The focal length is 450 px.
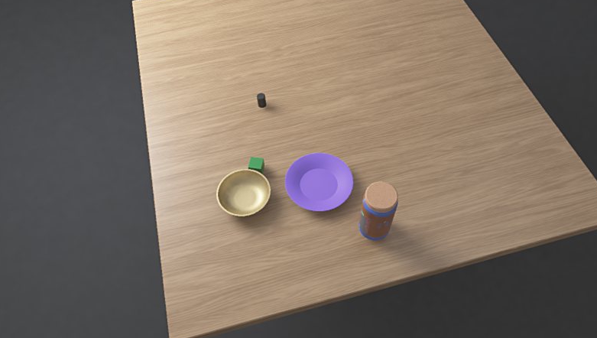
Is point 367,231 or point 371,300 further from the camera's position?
point 371,300

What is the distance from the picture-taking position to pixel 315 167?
104.5 cm

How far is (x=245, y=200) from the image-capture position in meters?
1.006

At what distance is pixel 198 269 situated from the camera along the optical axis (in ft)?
3.038

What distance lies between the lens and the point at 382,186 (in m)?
0.858

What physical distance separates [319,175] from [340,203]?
94 millimetres

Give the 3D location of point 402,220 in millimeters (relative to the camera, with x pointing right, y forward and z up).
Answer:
(222, 971, -110)

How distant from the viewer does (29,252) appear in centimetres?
167.8

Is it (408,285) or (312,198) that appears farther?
(408,285)

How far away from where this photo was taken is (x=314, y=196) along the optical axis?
1005 mm

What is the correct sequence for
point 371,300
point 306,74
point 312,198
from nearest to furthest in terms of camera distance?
point 312,198 < point 306,74 < point 371,300

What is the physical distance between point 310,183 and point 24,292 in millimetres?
1219

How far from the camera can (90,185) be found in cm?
183.0

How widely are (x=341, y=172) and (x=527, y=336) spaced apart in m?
0.936

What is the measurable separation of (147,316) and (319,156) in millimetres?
913

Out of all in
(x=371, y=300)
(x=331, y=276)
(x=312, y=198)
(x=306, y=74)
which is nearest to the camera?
(x=331, y=276)

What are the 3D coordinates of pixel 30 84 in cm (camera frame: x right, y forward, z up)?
(-126.9, 215.0, 40.1)

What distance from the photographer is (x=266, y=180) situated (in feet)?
3.286

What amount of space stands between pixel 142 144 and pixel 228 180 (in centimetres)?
105.5

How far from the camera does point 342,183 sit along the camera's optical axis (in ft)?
3.330

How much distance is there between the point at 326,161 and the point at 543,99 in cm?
140.7

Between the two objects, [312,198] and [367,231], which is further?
[312,198]

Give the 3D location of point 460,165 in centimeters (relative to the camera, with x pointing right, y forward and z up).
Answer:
(37.0, 104.2, 0.8)
